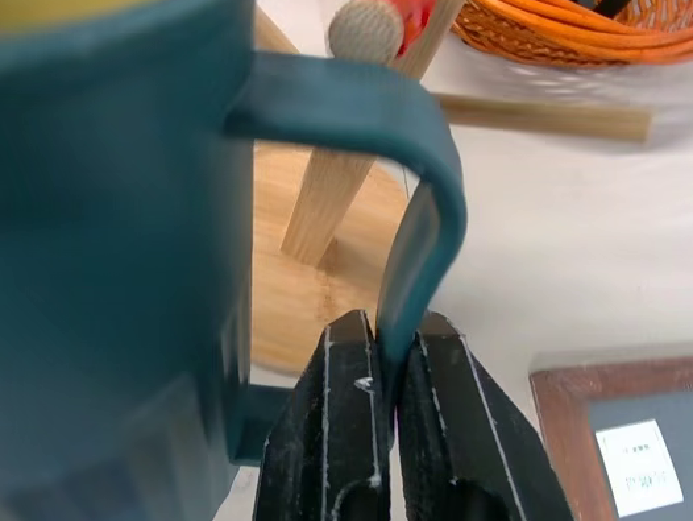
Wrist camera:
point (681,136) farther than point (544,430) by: 4 in
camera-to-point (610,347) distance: 11 in
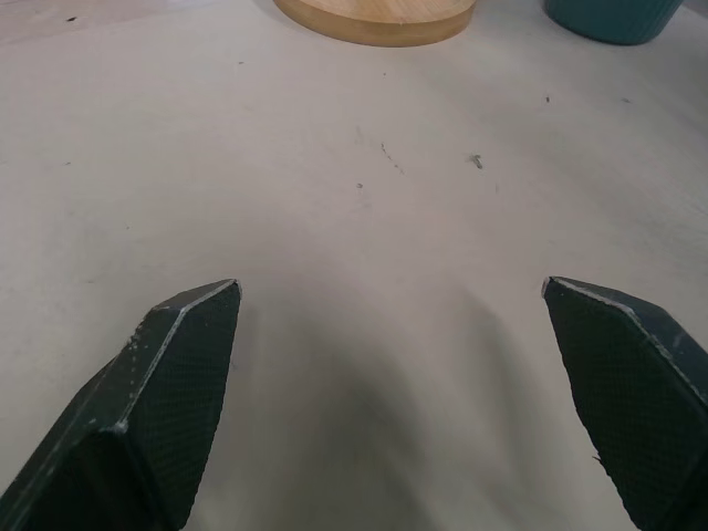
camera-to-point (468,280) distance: 6 in
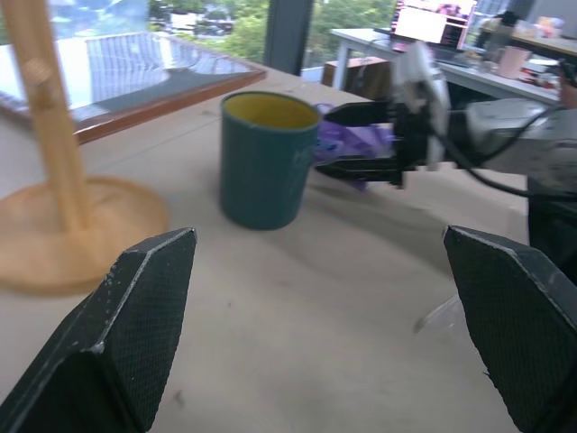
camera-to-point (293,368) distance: 8 in
